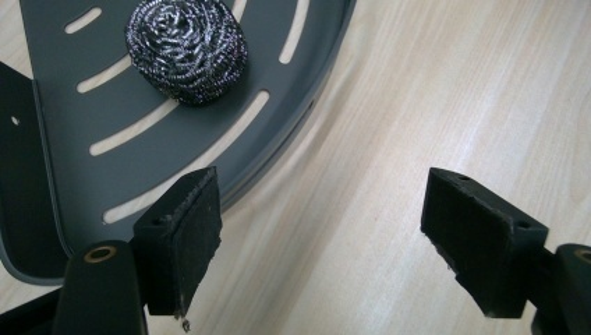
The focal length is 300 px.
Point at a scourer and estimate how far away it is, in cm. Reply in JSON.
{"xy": [187, 48], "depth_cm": 14.5}
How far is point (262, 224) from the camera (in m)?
0.172
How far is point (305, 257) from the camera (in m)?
0.168
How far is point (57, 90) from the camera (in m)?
0.182
